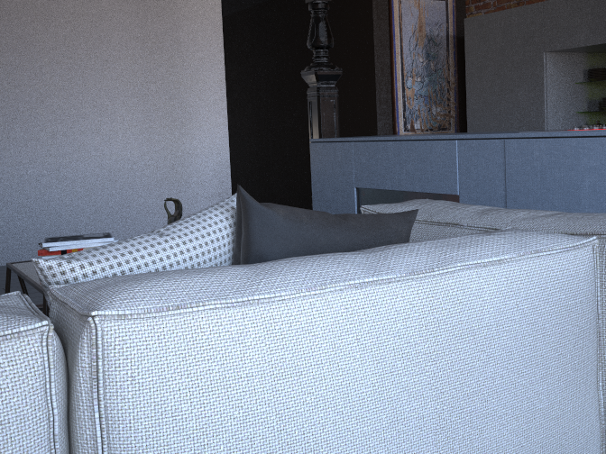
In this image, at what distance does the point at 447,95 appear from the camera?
775cm

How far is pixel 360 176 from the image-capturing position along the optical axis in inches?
168

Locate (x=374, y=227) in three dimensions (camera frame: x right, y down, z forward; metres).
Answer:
(0.15, 0.00, 1.70)

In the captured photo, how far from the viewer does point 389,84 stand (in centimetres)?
748

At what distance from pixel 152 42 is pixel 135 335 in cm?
558

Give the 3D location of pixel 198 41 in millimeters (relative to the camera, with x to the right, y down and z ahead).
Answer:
(-852, -1521, 6565)

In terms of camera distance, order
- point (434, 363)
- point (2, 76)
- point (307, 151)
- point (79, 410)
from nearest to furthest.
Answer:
point (79, 410)
point (434, 363)
point (2, 76)
point (307, 151)

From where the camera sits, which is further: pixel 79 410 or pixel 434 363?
pixel 434 363

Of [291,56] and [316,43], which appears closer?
[316,43]

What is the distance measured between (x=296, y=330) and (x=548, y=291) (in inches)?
21.3

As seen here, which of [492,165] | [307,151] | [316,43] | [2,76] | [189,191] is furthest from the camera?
[307,151]

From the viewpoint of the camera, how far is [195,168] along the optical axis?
21.8ft

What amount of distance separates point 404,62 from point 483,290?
6.31m

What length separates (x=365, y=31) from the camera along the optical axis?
24.5ft

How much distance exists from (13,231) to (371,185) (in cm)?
311

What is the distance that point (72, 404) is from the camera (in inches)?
45.4

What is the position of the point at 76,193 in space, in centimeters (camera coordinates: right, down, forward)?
(-173, -26, 621)

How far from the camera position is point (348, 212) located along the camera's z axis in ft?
14.5

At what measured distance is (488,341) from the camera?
142cm

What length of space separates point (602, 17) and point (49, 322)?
17.4 feet

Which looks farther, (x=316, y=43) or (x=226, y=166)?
(x=226, y=166)

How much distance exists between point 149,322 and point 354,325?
0.34 m

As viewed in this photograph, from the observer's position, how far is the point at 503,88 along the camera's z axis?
648 centimetres
